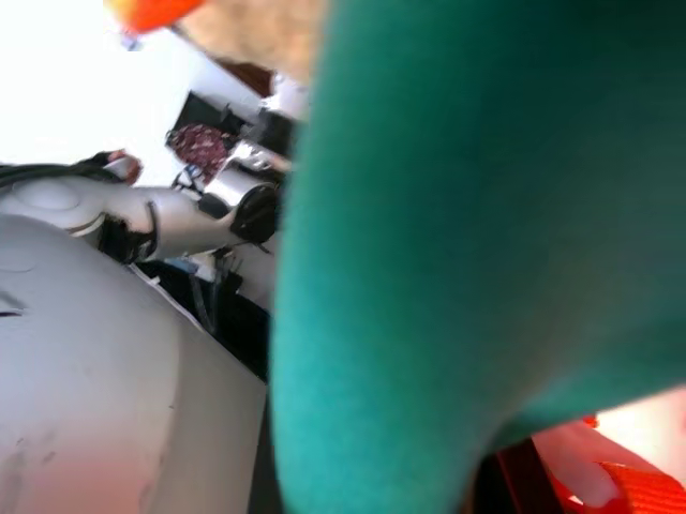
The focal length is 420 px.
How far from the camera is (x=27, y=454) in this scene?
0.146 meters

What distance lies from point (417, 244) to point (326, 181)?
0.67 inches

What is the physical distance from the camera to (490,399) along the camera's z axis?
67 millimetres

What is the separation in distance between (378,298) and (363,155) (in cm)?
2.1

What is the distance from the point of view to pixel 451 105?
6.1 cm

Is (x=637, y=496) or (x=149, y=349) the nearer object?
(x=637, y=496)

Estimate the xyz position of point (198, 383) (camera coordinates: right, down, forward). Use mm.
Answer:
(-71, 65, 216)

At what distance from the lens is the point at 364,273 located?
64 millimetres

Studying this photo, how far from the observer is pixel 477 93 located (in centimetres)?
6.1

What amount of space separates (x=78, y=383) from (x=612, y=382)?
0.614 feet

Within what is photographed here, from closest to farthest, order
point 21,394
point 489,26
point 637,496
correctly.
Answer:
point 489,26, point 637,496, point 21,394

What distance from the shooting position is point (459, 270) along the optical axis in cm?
6.4

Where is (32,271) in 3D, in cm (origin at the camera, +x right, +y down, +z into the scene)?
(-14.6, 0.7, 20.1)

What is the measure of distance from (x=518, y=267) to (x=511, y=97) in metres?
0.025

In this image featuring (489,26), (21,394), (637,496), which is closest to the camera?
(489,26)

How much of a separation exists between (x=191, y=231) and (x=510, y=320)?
0.369m

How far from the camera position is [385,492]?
6.0 cm

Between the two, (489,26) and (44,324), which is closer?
(489,26)

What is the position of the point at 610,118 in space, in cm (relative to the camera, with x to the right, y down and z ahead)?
(3.9, -2.0, 6.0)

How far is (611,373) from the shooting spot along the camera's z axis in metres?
0.074

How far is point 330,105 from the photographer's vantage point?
64mm

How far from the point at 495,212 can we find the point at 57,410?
17.6 cm

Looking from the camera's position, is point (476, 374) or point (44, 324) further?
point (44, 324)
